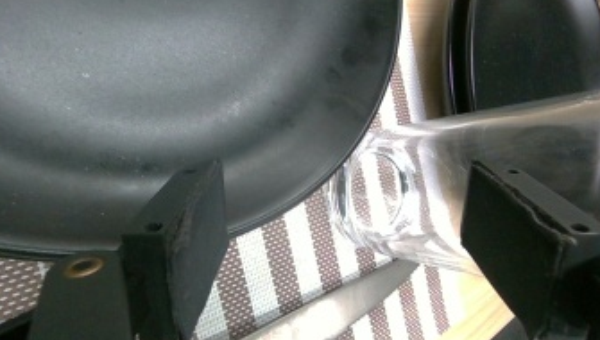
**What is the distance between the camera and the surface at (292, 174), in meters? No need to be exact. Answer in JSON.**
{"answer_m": 0.14}

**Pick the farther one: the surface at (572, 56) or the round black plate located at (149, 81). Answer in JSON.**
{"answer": "surface at (572, 56)"}

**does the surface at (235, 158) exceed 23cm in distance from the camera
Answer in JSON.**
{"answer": false}

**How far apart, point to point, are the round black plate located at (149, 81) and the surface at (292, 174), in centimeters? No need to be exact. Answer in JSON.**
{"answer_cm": 6}

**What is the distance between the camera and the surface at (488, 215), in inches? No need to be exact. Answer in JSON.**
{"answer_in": 3}

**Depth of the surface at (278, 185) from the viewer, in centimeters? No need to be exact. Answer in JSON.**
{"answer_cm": 13}

